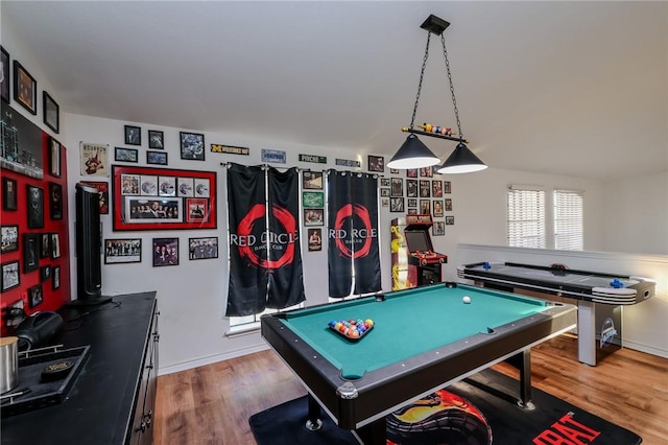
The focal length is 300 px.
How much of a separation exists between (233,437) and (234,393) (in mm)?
569

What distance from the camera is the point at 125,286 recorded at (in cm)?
280

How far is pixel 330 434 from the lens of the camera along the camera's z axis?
79.9 inches

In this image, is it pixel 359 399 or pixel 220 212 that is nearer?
pixel 359 399

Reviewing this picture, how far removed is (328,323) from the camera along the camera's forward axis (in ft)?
6.61

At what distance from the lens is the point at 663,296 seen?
3.07m

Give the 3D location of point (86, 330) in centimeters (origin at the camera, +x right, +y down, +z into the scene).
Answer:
(-139, 61, 167)

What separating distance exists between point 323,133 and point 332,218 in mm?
1075

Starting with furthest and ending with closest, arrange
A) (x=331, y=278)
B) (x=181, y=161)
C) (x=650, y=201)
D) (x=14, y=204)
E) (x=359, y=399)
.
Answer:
(x=650, y=201) > (x=331, y=278) > (x=181, y=161) > (x=14, y=204) > (x=359, y=399)

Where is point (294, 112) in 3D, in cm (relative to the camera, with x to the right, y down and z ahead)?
(-39, -109, 293)

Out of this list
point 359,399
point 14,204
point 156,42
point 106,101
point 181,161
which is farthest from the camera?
point 181,161

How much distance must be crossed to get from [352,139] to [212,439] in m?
3.20

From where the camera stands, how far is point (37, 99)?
1926 millimetres

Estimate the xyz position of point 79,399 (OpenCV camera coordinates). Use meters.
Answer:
(-0.85, 0.59, 0.99)

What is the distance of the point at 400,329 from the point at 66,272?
8.62 feet

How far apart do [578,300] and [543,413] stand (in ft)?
4.39

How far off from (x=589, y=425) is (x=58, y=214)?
4051 millimetres

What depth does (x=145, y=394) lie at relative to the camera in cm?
141

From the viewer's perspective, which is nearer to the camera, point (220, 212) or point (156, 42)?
point (156, 42)

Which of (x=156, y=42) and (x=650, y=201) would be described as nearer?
(x=156, y=42)

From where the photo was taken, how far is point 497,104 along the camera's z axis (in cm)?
321

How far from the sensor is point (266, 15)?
176 cm

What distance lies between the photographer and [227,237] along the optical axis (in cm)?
328
